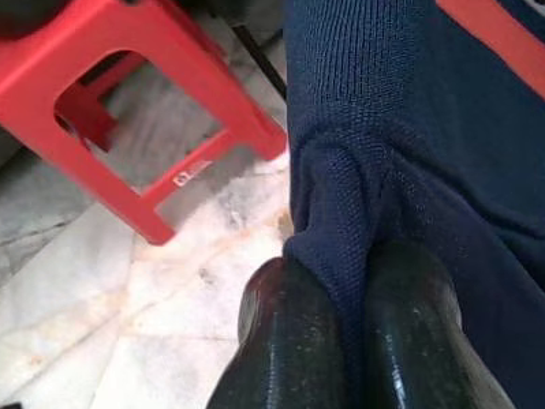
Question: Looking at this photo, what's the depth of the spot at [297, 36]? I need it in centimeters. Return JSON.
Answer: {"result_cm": 11}

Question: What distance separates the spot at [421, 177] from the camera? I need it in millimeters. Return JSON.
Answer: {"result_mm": 105}

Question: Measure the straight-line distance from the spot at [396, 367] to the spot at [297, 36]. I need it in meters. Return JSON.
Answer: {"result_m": 0.07}

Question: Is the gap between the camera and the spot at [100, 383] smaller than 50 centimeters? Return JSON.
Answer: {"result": false}

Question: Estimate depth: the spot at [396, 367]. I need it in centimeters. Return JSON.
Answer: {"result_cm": 6}

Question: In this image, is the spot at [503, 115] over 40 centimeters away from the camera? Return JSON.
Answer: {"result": false}

